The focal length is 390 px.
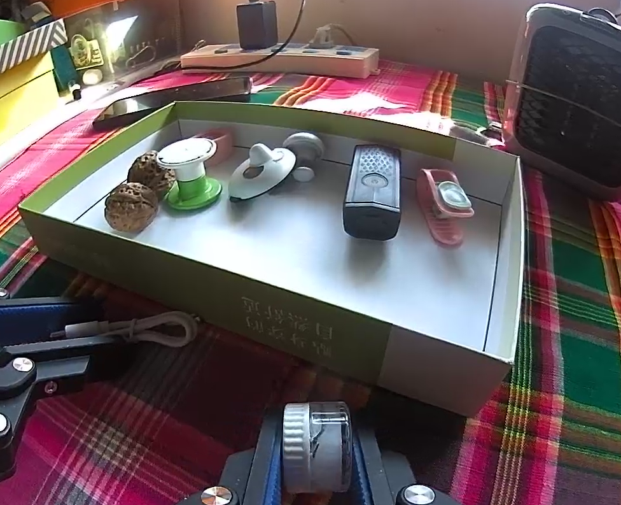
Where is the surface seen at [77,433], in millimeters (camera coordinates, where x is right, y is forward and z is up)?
(-88, 116, -64)

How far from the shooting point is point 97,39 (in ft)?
1.61

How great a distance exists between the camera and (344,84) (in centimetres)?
39.5

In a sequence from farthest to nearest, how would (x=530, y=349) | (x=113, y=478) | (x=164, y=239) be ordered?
1. (x=164, y=239)
2. (x=530, y=349)
3. (x=113, y=478)

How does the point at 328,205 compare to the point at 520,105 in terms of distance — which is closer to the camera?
the point at 328,205

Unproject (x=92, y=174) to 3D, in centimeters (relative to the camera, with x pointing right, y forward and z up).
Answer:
(-13.4, 21.6, 5.4)

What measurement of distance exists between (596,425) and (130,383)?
185 mm

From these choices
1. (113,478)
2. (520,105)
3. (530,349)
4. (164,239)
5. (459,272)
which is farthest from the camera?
(520,105)

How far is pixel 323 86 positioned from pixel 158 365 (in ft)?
1.11

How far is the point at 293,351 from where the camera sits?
137mm

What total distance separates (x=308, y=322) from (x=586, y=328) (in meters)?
0.13

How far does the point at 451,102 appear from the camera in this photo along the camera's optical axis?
0.37m

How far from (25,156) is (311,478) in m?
0.42

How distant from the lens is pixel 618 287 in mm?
170

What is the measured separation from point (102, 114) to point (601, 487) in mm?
467

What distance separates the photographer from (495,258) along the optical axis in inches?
6.99

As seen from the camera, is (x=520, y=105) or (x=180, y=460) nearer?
(x=180, y=460)

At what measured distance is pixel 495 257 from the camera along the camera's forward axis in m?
0.18

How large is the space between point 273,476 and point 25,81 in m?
0.57

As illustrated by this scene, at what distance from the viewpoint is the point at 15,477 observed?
99mm

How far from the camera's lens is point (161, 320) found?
0.15 meters

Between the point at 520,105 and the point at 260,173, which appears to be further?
the point at 520,105

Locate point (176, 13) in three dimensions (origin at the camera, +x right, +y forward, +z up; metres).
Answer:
(-0.231, 0.577, 0.436)
